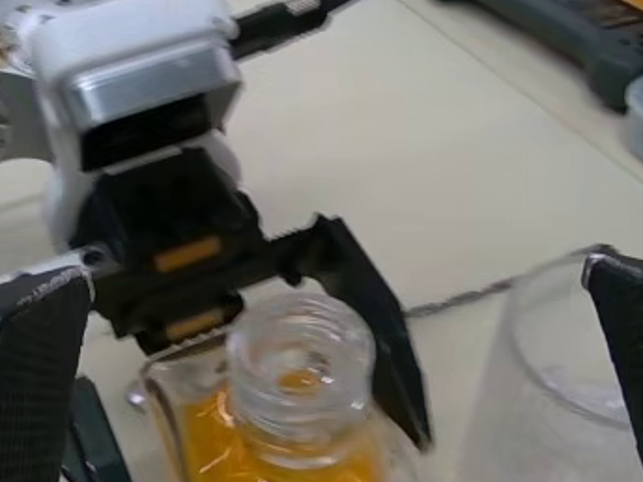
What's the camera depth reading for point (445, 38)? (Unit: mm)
about 538 mm
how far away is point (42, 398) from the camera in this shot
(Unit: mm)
about 79 mm
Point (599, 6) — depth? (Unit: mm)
about 518 mm
